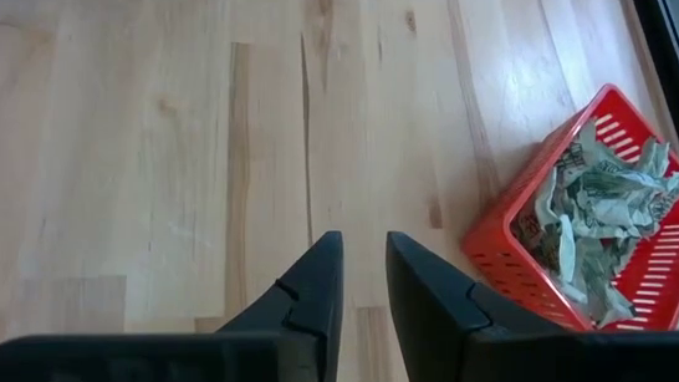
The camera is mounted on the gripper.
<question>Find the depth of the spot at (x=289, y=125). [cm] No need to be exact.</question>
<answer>Around 23 centimeters.</answer>
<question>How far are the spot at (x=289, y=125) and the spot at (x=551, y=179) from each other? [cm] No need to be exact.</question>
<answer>Around 15 centimeters.</answer>
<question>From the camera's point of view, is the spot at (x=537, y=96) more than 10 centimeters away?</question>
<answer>Yes.</answer>
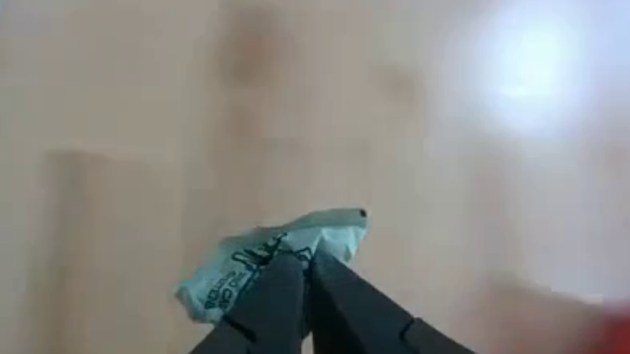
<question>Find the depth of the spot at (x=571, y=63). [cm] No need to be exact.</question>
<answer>Around 27 centimeters.</answer>
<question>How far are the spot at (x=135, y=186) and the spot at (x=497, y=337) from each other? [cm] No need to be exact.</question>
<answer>Around 15 centimeters.</answer>
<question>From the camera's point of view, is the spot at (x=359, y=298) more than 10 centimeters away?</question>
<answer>No.</answer>
